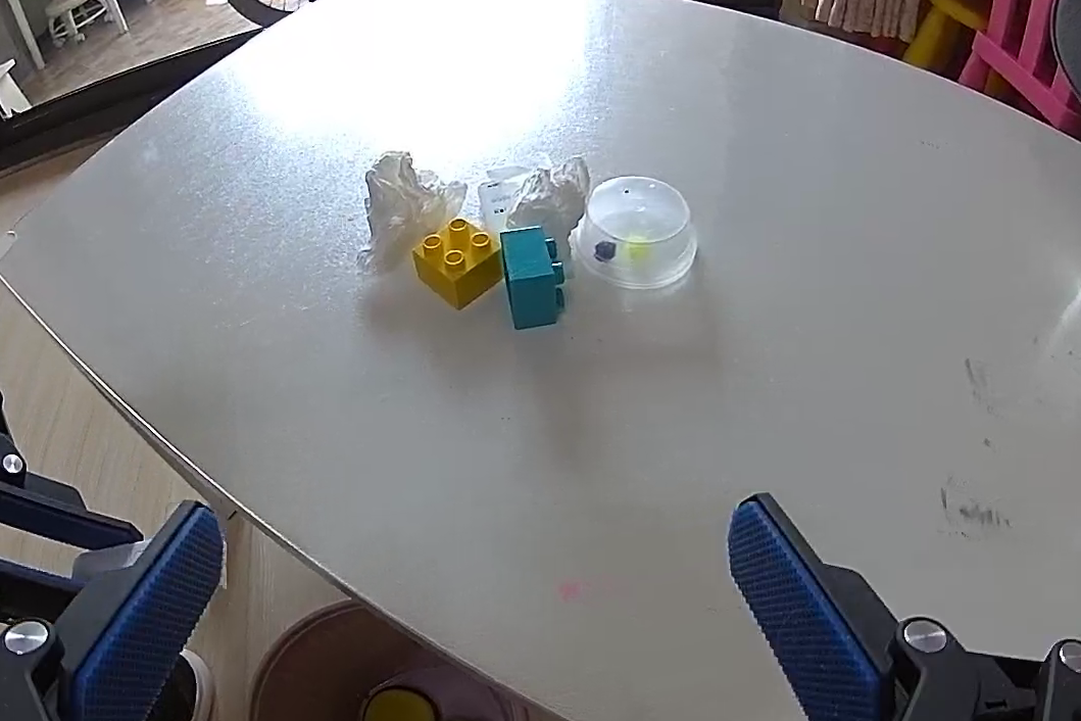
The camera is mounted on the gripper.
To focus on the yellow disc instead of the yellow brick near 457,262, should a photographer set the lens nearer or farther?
Farther
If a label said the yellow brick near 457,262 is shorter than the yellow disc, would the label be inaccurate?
No
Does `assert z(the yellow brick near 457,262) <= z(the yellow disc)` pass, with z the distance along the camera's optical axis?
Yes
